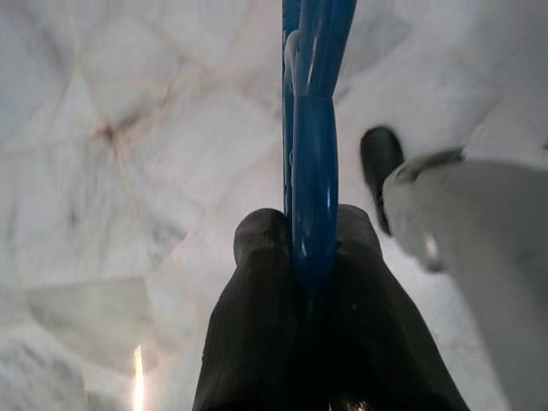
Pixel (314, 275) is at a depth of 7 cm.
Pixel (120, 338) is at a depth of 80 cm.
Pixel (301, 75) is at a depth of 7 cm.
Pixel (348, 178) is at a depth of 60 cm.
Pixel (80, 337) is at a depth of 83 cm.
Pixel (364, 14) is at a depth of 54 cm.
